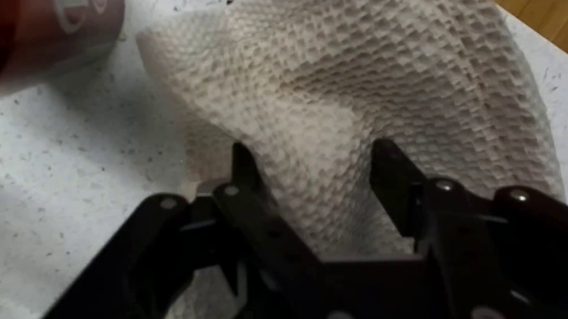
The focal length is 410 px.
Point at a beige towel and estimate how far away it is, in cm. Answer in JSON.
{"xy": [363, 53], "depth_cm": 15.1}
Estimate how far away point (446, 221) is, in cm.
9.6
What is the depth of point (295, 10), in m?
0.15
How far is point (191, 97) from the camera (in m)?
0.15
